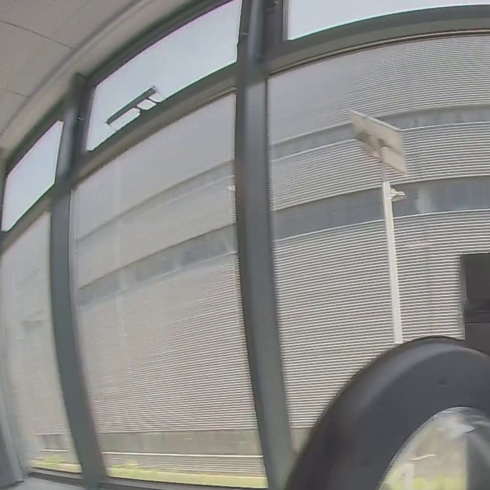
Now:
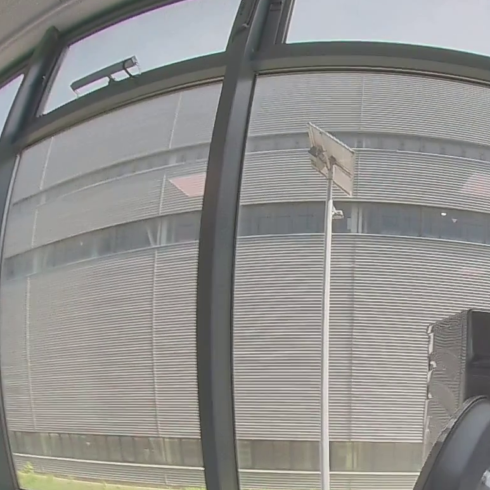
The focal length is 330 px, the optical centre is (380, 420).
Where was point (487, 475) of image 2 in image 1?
[439, 420]
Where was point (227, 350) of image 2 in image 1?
[274, 344]
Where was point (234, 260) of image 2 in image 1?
[273, 260]
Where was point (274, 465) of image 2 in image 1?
hidden
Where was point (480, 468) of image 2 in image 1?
[419, 410]
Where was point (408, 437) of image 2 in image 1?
hidden
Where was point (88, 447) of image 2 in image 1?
[165, 436]
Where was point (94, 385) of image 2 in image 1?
[165, 380]
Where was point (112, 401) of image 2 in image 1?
[181, 393]
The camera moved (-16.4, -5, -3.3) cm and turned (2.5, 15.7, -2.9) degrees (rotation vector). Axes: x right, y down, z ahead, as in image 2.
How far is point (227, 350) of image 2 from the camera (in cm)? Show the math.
Same point in image 1: (274, 344)
Lens distortion: too large to triangulate
Estimated depth: about 114.7 cm
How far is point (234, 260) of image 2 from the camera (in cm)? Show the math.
Same point in image 1: (273, 260)
Lens distortion: too large to triangulate
Estimated depth: about 111.6 cm
